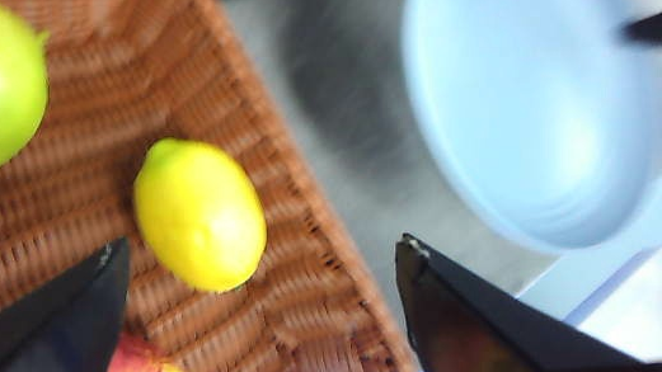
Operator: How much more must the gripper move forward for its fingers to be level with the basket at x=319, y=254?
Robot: About 14.3 cm
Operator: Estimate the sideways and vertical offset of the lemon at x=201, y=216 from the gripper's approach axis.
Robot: Left: 2.9 cm, then down: 5.4 cm
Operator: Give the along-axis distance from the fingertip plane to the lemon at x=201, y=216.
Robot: About 11.9 cm
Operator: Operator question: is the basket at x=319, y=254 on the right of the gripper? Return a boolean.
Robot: True
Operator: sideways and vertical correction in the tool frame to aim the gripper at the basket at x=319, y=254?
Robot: Right: 2.8 cm, then down: 8.8 cm
